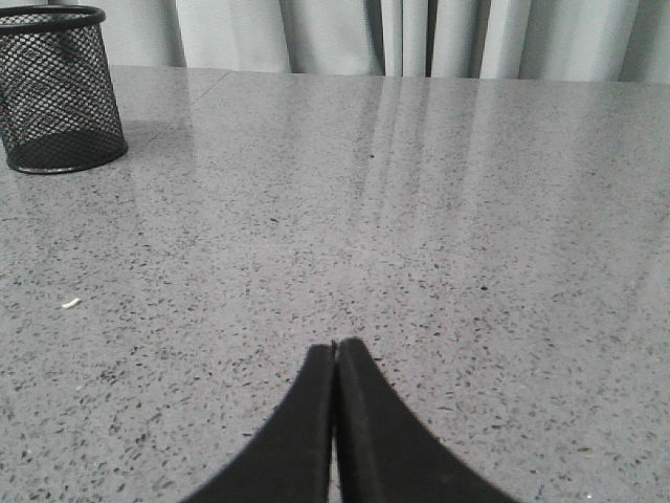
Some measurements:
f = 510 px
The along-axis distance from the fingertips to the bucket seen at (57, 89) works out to 25.5 cm.
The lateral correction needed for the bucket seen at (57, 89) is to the left.
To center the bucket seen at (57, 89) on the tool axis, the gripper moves 18.1 cm left and 4.4 cm up.
